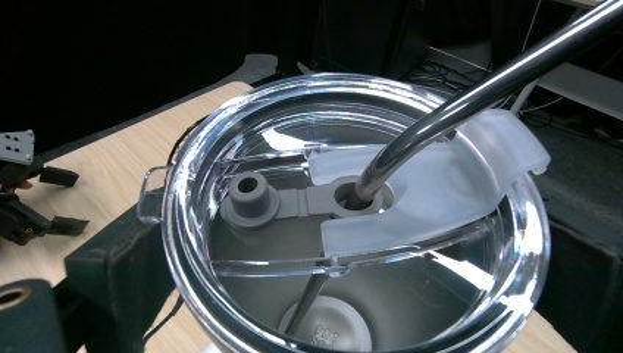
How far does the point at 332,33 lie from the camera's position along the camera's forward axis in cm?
168.1

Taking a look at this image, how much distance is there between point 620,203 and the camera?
55.35 inches

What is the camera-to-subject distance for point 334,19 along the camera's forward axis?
5.357 ft

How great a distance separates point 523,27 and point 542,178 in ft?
2.627

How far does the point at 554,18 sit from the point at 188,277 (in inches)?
81.68

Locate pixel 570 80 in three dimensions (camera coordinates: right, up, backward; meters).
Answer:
(1.305, 0.486, -1.584)

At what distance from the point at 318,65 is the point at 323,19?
0.844 ft

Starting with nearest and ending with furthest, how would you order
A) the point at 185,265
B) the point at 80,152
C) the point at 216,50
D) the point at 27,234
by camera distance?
the point at 185,265, the point at 27,234, the point at 80,152, the point at 216,50

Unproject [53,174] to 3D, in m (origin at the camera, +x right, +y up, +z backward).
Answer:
(-0.360, 0.004, -0.444)

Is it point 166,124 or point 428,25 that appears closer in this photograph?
point 166,124

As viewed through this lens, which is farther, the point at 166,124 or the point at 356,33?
the point at 356,33

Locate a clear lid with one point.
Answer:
(353, 214)

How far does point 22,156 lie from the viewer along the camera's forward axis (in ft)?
1.153

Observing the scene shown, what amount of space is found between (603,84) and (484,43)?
0.631 metres

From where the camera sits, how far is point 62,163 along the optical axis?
0.496 metres

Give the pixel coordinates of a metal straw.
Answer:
[476, 88]

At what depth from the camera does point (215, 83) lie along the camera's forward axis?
1413mm

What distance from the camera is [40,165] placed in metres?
0.437

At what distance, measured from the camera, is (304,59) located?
1.785m
